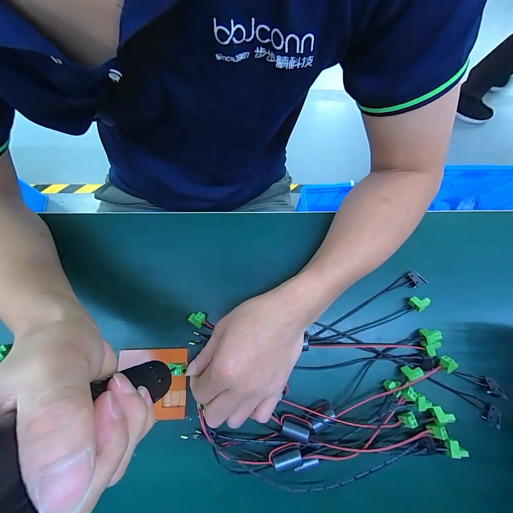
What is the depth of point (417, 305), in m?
0.30
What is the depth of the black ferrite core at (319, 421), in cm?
27.4
